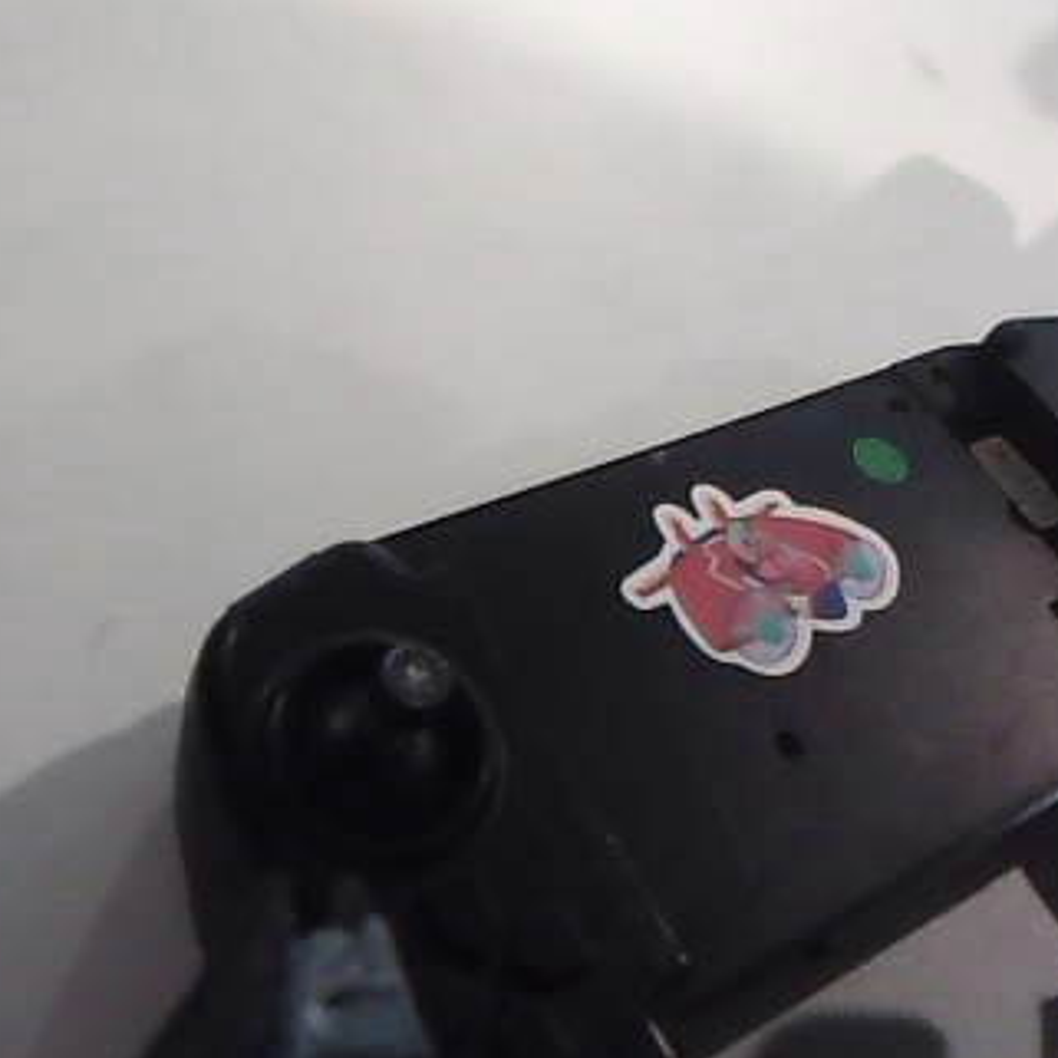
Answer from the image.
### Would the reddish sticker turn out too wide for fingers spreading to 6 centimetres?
No

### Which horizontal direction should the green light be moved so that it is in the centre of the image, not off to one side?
Left

